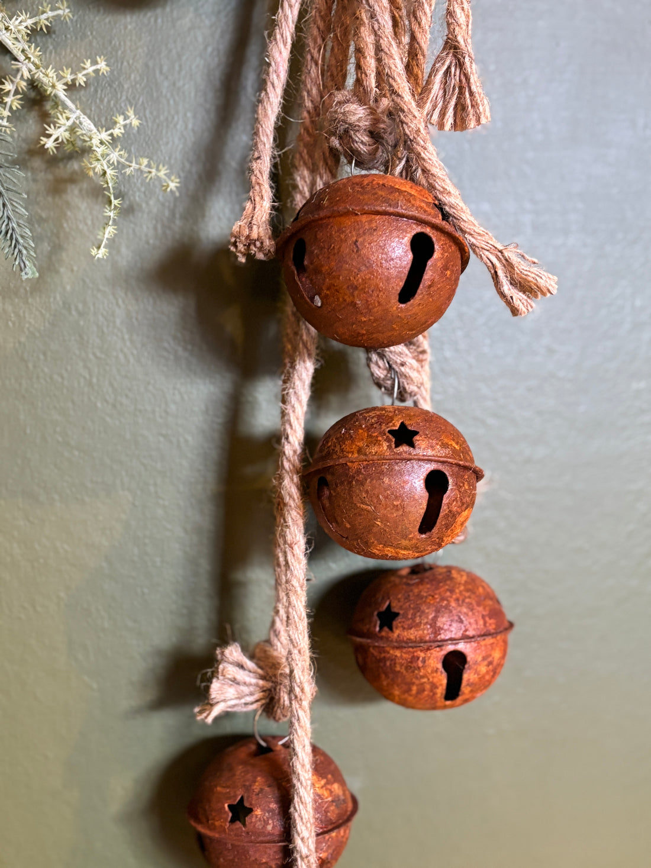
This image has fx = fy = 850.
Quick one: is the rope knot at (247, 683) under 0.04 m wide? (Y/N)
Y
Set the gripper width for the rust-colored jingle bell at (371, 261): how wide is it?
0.059 m
Need to know how long the keyhole-shaped slot at (416, 265) is before moving on.
0.024 m
